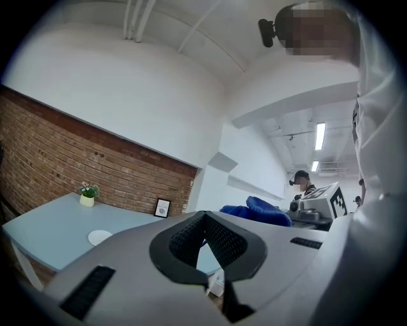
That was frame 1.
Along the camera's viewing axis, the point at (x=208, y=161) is 44.5 inches out.
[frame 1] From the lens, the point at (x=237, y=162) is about 48.3 inches away.
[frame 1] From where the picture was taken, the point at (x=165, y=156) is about 41.3 inches away.
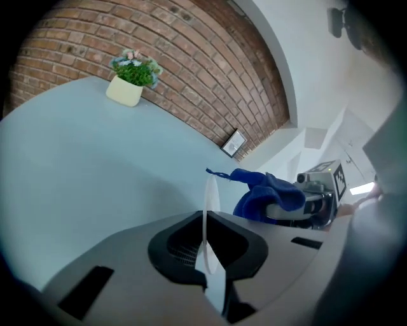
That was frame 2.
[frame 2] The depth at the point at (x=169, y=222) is 3.2 inches.
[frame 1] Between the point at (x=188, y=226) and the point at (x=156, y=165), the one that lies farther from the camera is the point at (x=156, y=165).
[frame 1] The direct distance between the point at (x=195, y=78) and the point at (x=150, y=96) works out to 31.5 inches.
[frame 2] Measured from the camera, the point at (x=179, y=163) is 11.0 inches away.
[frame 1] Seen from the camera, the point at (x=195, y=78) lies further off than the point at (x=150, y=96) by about 13.5 inches.
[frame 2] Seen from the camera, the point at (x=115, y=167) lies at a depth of 5.4 inches.
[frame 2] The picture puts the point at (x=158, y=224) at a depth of 3.0 inches.
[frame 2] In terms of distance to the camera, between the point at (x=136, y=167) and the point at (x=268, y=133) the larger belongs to the point at (x=268, y=133).
